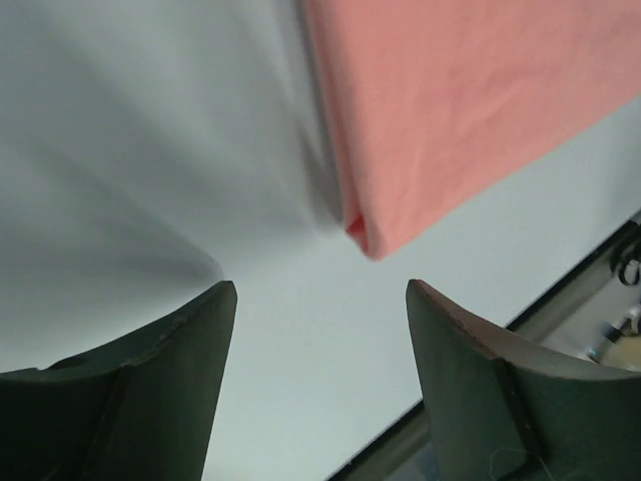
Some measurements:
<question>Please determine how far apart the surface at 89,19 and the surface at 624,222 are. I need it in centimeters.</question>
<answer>52.3 centimeters</answer>
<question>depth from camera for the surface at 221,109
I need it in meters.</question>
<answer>0.118 meters</answer>
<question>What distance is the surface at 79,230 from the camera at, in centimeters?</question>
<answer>11.6 centimeters</answer>
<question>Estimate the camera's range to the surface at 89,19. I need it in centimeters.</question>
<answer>8.9 centimeters</answer>
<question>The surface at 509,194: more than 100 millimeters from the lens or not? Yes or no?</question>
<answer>yes</answer>
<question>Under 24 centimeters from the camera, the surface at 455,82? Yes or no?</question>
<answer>yes</answer>
